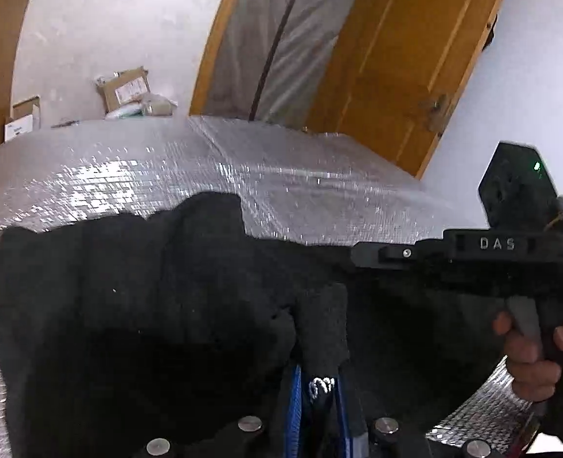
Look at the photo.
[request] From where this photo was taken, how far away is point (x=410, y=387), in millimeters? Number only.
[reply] 156
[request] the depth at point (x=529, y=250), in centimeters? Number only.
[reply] 11.2
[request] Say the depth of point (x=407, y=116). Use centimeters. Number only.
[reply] 117.7
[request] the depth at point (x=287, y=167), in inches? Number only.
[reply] 17.6
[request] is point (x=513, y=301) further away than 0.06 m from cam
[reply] yes
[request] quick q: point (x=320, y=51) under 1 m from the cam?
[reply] no
